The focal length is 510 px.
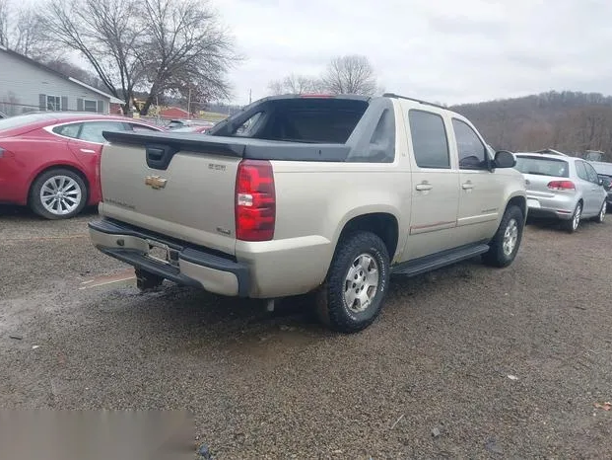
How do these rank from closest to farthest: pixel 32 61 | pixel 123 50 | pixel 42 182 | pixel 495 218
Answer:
1. pixel 495 218
2. pixel 42 182
3. pixel 32 61
4. pixel 123 50

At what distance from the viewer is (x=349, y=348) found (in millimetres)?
3693

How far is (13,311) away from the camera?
4.04 meters

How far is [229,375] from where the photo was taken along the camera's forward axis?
3.20 metres

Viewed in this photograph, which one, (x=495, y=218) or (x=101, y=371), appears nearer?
(x=101, y=371)

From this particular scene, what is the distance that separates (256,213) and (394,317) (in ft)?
6.43

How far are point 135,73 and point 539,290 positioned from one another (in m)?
42.1

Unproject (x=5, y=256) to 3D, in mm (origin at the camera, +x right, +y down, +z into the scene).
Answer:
(-3177, 276, 5355)

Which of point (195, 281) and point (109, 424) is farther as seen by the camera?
point (195, 281)

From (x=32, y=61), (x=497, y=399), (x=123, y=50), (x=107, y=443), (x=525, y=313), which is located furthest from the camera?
(x=123, y=50)

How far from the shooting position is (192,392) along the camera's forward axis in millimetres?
2969

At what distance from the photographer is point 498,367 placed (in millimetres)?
3561

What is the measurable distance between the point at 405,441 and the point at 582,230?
379 inches

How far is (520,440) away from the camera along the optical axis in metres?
2.73

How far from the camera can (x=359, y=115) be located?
15.0 ft

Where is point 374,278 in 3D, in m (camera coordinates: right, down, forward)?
(0.55, 0.39, 4.05)

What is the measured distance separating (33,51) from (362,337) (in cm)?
5844

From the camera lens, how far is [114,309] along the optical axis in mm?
4181

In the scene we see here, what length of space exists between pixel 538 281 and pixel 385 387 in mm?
3575

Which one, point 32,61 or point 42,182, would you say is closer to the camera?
point 42,182

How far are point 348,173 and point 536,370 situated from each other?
6.28 feet

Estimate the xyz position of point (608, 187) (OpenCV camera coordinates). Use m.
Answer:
(7.19, -1.02, 12.02)

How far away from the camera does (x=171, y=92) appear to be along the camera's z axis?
42886 millimetres
